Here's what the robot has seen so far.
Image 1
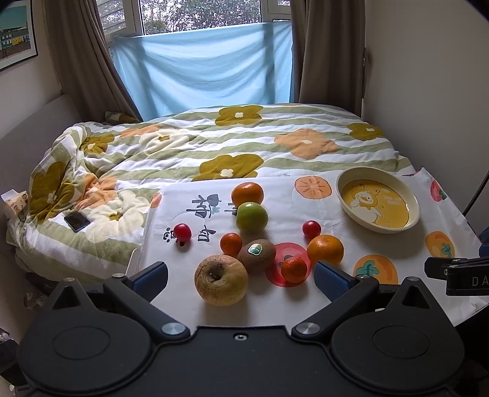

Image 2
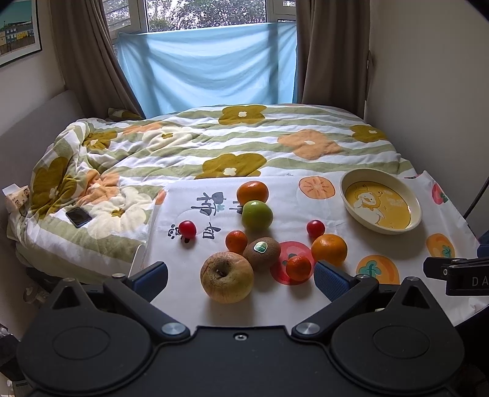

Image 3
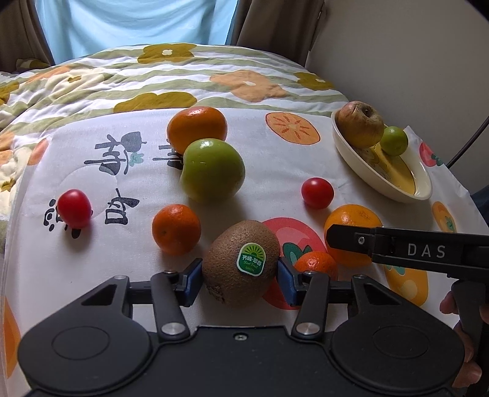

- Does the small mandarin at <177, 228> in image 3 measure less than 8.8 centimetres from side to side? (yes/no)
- yes
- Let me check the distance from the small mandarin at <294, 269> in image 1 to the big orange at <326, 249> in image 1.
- That's roughly 5.7 centimetres.
